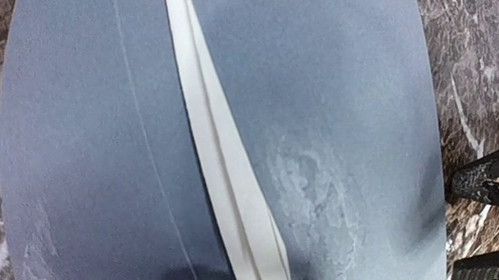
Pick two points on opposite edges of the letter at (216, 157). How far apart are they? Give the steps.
Real span: about 1.3 cm
Endpoints: (200, 164), (243, 148)
Span in the image = sqrt((243 - 200)^2 + (164 - 148)^2) = 46 px
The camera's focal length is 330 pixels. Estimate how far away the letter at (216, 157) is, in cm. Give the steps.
Distance = focal length * real span / span in the image = 330 * 1.3 / 46 = 9.3 cm
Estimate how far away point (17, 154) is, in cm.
6.2
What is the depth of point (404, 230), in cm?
12.6
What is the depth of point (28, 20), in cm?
6.1
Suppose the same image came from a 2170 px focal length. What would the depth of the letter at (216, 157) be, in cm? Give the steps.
Distance = focal length * real span / span in the image = 2170 * 1.3 / 46 = 61.3 cm
